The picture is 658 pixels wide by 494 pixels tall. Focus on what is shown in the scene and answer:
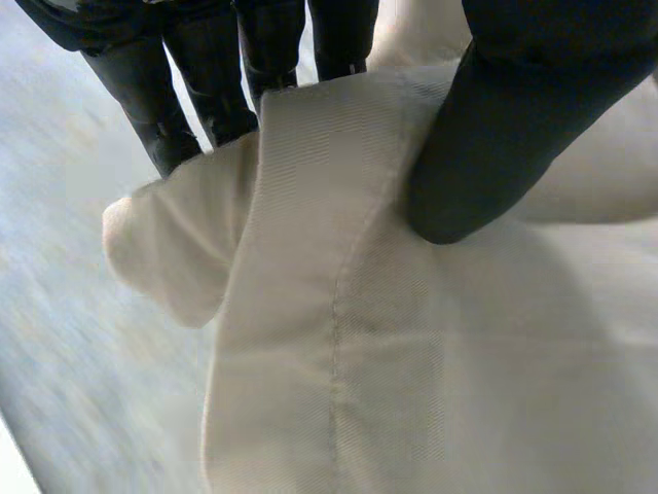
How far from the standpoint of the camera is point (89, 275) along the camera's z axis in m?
0.54

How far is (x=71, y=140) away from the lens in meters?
0.60

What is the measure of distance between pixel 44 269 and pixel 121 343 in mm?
155

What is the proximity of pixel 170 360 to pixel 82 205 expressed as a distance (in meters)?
0.26

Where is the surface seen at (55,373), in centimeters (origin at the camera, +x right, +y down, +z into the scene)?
(-35.0, 15.6, 50.9)

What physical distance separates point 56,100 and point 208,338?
44.5 cm

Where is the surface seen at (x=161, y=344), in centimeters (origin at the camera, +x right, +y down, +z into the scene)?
(-21.7, 12.1, 51.8)

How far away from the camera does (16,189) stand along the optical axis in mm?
576

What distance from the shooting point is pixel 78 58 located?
25.15 inches

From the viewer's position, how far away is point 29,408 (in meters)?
0.50

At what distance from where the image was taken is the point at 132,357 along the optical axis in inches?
20.26

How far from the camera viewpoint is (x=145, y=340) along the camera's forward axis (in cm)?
52.0

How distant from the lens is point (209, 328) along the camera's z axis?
52.2cm

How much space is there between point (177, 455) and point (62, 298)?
257 millimetres

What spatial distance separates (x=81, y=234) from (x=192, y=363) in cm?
24.4

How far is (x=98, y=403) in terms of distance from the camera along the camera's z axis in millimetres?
500

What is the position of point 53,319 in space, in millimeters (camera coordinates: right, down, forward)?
(-364, 91, 527)

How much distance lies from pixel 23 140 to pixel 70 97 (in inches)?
3.72
